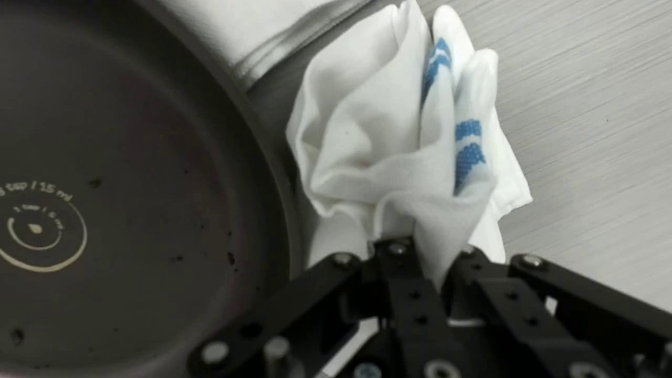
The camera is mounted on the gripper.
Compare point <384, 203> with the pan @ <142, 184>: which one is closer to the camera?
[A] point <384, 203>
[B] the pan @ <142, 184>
[A] point <384, 203>
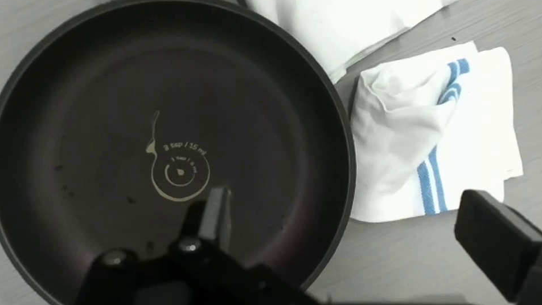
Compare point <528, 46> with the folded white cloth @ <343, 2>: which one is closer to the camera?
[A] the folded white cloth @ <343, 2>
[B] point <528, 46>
[A] the folded white cloth @ <343, 2>
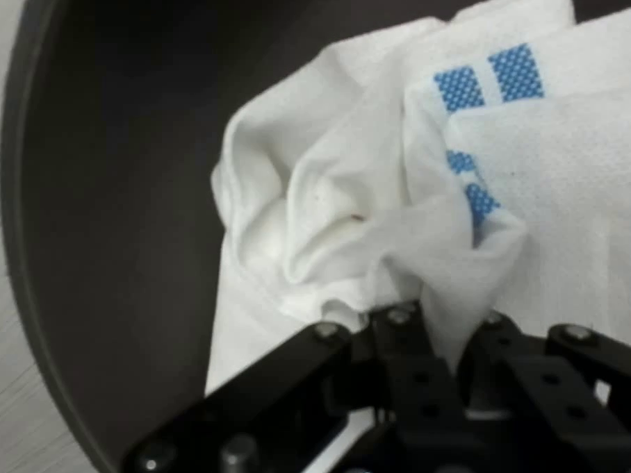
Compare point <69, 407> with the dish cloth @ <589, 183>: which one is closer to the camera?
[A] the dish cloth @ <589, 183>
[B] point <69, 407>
[A] the dish cloth @ <589, 183>
